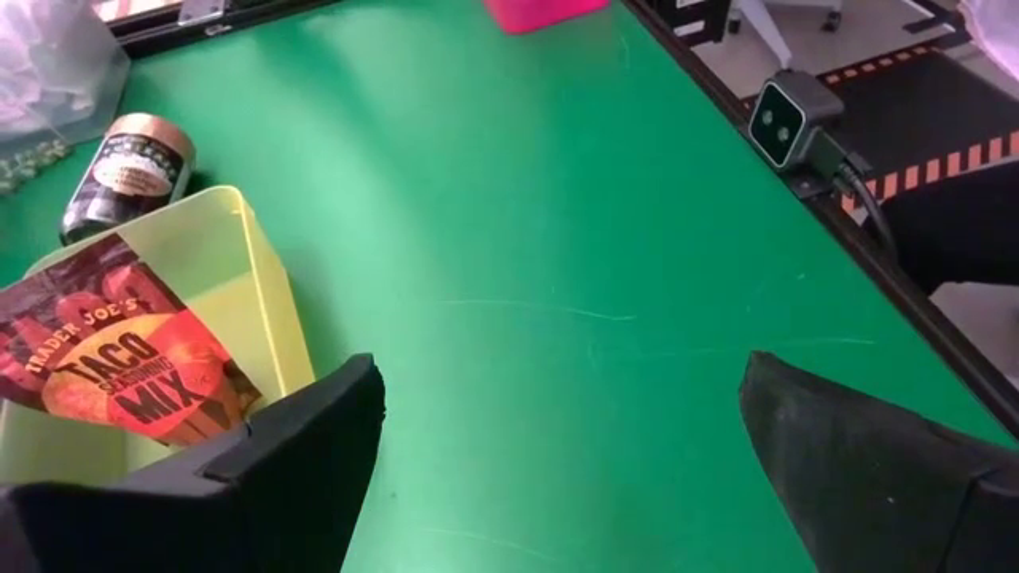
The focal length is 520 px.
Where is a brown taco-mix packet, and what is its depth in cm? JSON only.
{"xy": [115, 360], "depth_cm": 23.1}
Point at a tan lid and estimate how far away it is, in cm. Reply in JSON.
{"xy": [144, 124], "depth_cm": 39.0}
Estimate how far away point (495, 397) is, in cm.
28.5
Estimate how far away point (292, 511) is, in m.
0.069
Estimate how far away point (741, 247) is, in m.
0.320
